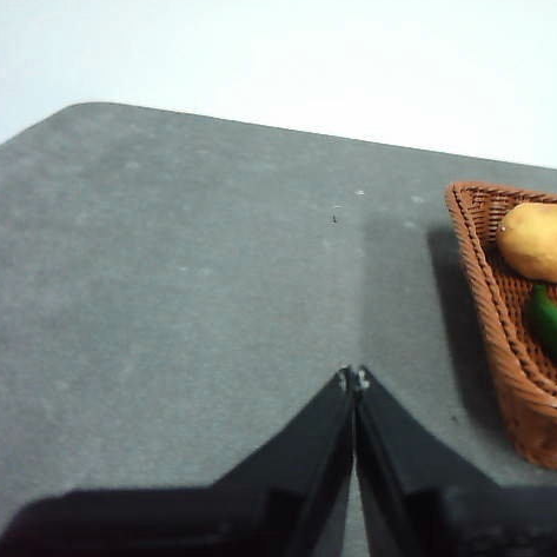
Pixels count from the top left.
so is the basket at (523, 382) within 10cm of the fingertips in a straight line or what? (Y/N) N
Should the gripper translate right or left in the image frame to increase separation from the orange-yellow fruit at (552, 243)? left
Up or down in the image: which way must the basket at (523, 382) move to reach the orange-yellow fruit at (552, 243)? up
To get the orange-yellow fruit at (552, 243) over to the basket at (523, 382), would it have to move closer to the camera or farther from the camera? closer
